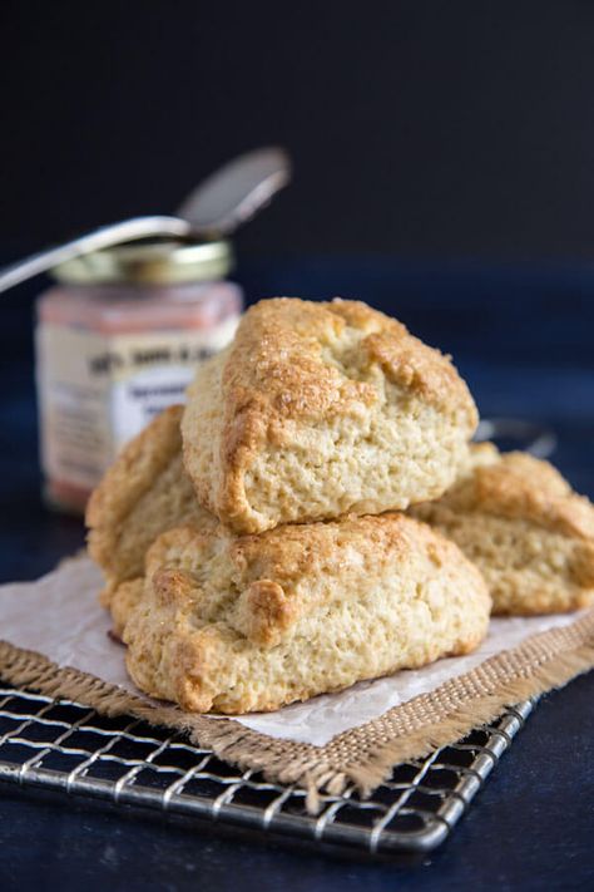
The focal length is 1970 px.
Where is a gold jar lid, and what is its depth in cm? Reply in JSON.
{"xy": [149, 264], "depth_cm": 63.7}
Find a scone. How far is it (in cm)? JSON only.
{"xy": [298, 610], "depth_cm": 48.3}
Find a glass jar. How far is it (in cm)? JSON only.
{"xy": [123, 351], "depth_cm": 63.6}
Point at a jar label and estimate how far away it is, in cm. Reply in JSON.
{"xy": [109, 389], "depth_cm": 63.9}
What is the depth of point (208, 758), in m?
0.468
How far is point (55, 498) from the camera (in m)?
0.674
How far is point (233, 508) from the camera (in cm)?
48.7
